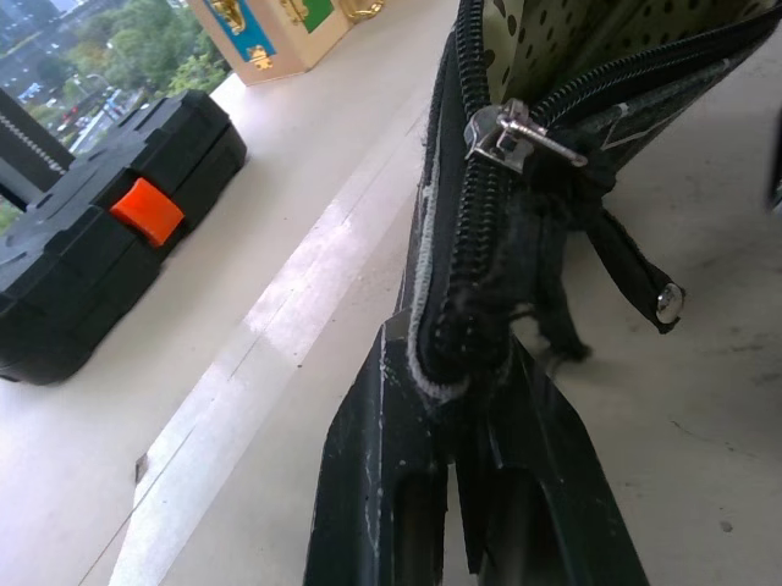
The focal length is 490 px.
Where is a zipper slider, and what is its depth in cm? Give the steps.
Position in the image: (501, 133)
Edge pixels: (469, 121), (586, 157)
Apparent size = sqrt((586 - 469)^2 + (157 - 121)^2) = 122 px
Actual size ≈ 1.8 cm
Distance from the camera = focal length * actual size / apparent size = 490 * 1.8 / 122 = 7.2 cm
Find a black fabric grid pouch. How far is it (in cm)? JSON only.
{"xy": [526, 165], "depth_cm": 7.0}
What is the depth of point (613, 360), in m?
0.13
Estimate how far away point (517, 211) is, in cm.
6.8
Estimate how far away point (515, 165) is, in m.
0.07
